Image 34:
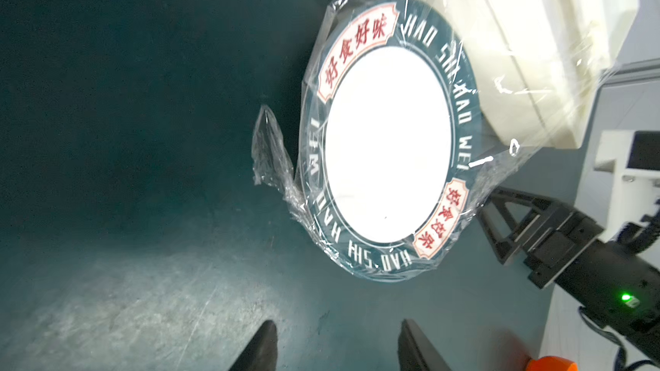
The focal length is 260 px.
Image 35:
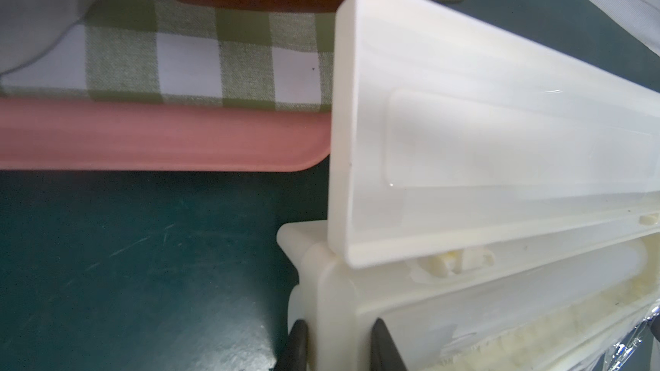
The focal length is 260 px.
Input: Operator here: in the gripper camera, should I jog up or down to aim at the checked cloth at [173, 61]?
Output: Up
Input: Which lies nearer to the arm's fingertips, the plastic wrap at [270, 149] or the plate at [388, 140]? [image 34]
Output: The plastic wrap
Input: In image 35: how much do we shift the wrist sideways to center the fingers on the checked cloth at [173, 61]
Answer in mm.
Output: Left 70 millimeters
